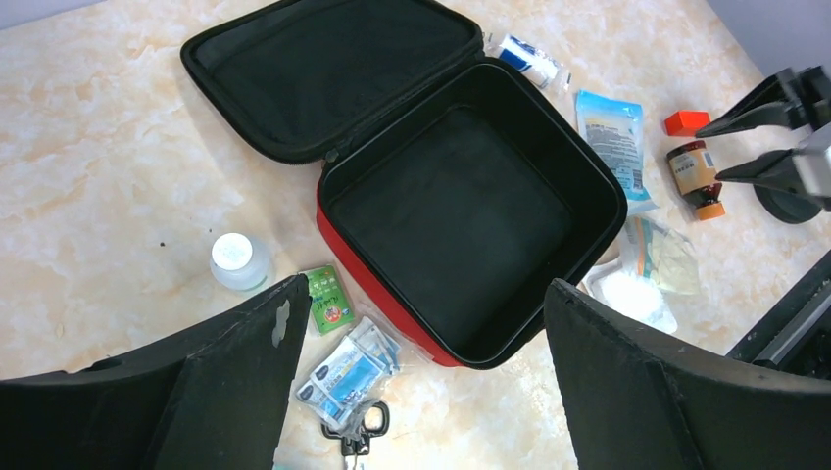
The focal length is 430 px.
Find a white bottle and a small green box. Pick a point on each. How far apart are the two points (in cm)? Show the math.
White bottle: pixel (240, 258), depth ≈ 31.3 cm
Small green box: pixel (333, 313), depth ≈ 39.8 cm
Difference across the image ≈ 7.6 cm
Depth difference = 39.8 − 31.3 = 8.5 cm
Distance = √(difference across the image² + depth difference²) = √(7.6² + 8.5²) = 11.4 cm
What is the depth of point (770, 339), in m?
0.542
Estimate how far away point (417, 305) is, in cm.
42.8
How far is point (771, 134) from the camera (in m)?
0.631
